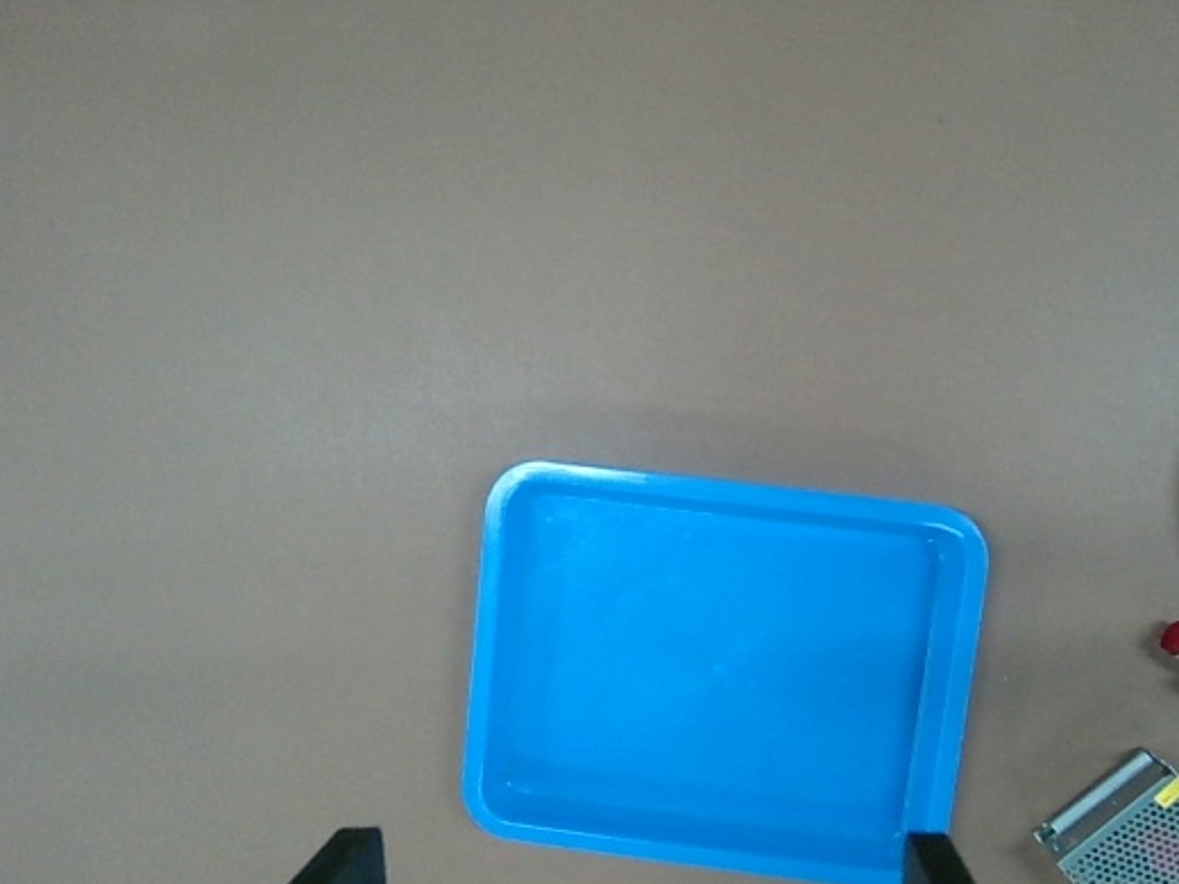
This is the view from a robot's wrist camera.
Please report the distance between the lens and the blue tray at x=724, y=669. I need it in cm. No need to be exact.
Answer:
Measured from the camera, the blue tray at x=724, y=669 is 62 cm away.
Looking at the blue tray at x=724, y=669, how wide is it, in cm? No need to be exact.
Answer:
The physical width of the blue tray at x=724, y=669 comes out to 33 cm.
